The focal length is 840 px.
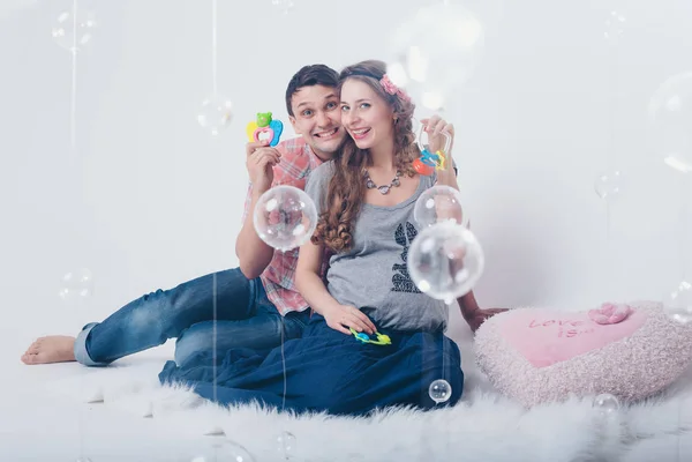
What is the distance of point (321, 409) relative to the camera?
156cm

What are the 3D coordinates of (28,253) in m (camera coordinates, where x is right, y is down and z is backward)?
(-0.89, 0.06, -2.33)

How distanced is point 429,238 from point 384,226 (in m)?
0.27

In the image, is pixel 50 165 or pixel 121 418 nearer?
pixel 121 418

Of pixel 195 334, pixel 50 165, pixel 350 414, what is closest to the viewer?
pixel 350 414

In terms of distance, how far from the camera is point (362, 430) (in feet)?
4.76

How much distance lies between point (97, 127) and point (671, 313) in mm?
1544

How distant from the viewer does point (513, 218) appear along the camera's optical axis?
7.12 ft

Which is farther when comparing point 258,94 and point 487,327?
point 258,94

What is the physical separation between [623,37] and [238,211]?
1.07 metres

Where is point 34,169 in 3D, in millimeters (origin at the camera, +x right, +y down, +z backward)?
(-869, -172, -2326)

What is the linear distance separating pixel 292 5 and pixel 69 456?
1.10 meters

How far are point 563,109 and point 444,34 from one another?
20.6 inches

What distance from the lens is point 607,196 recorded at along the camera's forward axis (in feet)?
6.16

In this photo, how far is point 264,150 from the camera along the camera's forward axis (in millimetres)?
1744

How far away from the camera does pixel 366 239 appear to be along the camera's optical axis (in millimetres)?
1769

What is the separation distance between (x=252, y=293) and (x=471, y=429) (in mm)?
680

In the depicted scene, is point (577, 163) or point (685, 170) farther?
point (577, 163)

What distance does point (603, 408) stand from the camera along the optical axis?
1.50 meters

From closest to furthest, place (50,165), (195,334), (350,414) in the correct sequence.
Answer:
(350,414) < (195,334) < (50,165)

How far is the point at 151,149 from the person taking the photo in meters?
2.27

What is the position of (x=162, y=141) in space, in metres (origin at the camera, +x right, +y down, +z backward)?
(-0.50, -0.24, -2.26)

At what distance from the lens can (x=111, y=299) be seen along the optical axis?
2.27 metres
